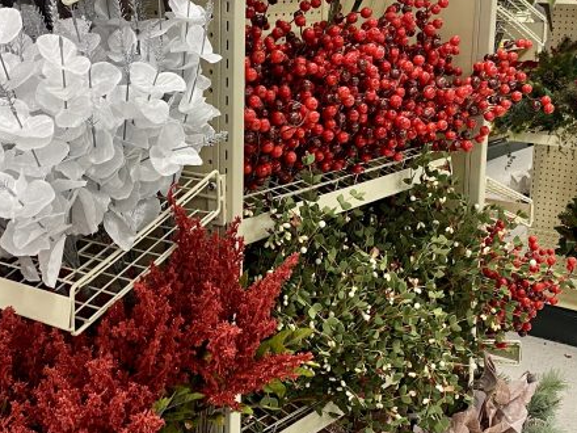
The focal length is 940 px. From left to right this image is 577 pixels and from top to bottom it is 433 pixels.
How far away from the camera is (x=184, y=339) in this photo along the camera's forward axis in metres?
1.31

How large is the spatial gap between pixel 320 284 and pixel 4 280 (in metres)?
0.62

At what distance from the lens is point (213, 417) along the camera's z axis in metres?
1.48

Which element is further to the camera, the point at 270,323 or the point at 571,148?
the point at 571,148

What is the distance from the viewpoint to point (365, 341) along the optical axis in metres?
1.68

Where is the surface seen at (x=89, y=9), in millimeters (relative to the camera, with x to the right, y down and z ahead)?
(-279, -290, 1294)

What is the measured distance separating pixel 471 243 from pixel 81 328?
992 millimetres

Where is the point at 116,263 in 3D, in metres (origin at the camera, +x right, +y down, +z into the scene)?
(-0.26, 0.07, 1.39)

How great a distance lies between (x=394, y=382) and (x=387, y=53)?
620mm

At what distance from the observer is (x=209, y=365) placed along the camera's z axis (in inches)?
51.9

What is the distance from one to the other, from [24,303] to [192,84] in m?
0.37

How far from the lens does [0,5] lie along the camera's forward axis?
48.6 inches

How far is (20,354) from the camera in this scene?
1.33m

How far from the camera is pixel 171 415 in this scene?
1347mm

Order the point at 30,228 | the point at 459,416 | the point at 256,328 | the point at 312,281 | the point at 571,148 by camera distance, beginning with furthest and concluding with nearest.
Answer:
1. the point at 571,148
2. the point at 459,416
3. the point at 312,281
4. the point at 256,328
5. the point at 30,228

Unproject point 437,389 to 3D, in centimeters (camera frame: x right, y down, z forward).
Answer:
(28, 32, 177)

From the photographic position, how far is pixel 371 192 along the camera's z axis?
1.85m

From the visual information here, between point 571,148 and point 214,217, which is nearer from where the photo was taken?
point 214,217

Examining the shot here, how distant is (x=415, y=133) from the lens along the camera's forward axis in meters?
1.84

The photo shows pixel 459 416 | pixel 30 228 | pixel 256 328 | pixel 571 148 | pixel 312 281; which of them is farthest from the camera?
pixel 571 148

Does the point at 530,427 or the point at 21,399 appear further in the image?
the point at 530,427

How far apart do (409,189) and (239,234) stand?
635mm

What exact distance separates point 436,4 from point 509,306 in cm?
68
